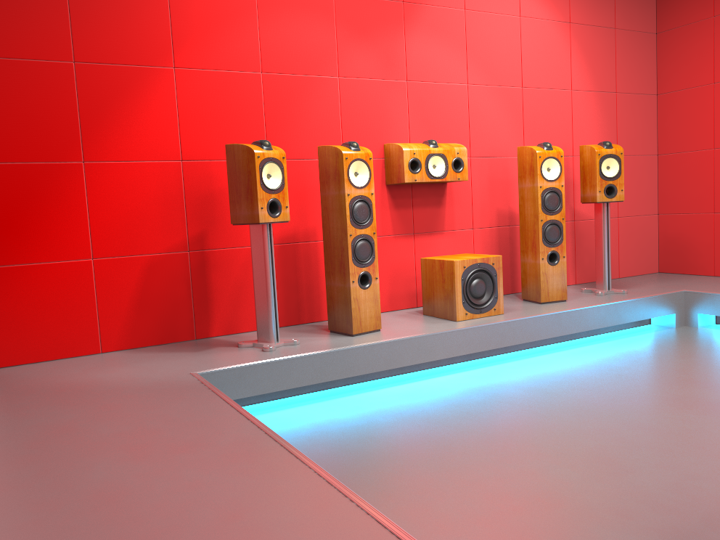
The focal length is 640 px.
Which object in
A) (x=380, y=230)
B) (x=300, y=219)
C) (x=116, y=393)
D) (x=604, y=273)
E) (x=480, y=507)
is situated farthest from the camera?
(x=604, y=273)

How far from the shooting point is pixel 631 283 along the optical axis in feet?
16.3

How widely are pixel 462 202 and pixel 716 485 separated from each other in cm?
273

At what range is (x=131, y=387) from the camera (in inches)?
105

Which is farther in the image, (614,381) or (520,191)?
(520,191)

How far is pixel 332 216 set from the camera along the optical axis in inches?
138

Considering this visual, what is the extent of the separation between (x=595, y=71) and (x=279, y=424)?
382 centimetres

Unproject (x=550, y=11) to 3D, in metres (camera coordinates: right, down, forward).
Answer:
(1.41, -1.91, 4.77)

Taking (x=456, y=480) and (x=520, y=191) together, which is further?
(x=520, y=191)

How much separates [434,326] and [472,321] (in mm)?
253

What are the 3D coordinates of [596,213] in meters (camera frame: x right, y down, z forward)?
(1.67, -0.40, 4.54)

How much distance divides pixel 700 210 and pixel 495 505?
13.4 feet

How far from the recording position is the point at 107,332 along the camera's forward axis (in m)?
3.41

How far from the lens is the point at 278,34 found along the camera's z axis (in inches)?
148

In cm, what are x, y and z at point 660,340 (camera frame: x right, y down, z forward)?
(191, 45, 408)

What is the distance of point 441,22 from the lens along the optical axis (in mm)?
4311

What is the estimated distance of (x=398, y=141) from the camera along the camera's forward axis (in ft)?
13.8

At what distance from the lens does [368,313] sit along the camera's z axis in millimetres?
3535

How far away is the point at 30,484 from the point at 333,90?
289 cm

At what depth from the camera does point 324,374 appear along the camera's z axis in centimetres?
316

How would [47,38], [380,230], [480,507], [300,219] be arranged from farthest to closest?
[380,230] → [300,219] → [47,38] → [480,507]

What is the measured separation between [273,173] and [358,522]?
2.16m

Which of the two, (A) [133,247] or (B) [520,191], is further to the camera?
(B) [520,191]
